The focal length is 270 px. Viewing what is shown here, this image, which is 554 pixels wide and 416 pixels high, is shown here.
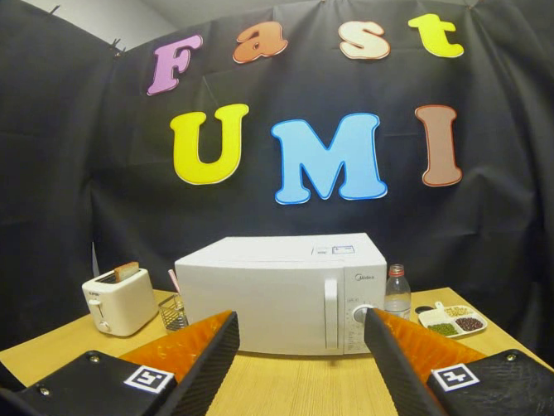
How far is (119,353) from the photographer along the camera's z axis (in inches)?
17.98

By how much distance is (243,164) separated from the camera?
0.873m

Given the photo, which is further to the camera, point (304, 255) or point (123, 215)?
point (123, 215)

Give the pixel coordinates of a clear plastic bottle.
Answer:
(397,292)

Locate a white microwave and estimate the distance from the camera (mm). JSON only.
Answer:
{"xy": [281, 292], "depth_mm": 446}

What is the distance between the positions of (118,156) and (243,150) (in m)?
0.572

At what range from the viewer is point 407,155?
29.20 inches

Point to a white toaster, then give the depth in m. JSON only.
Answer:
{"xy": [119, 301], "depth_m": 0.542}

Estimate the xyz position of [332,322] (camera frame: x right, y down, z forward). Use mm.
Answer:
(93, 232, 431)

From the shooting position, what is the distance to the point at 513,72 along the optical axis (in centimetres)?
55.4

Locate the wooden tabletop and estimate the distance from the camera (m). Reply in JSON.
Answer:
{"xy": [298, 394], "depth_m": 0.352}

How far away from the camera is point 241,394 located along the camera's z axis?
355mm

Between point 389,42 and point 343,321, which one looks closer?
point 343,321

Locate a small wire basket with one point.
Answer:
(173, 312)

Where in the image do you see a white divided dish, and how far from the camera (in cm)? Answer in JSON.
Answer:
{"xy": [452, 319], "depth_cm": 49.3}

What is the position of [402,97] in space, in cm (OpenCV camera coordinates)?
(39.4, -41.0, 73.4)

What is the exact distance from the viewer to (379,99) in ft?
2.479

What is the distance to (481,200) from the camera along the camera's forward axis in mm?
669

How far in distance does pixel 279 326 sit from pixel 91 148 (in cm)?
112.6

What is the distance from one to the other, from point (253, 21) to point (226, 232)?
97.8 cm

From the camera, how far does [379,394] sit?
1.048ft

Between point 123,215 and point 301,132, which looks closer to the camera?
point 301,132

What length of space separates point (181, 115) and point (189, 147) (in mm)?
155
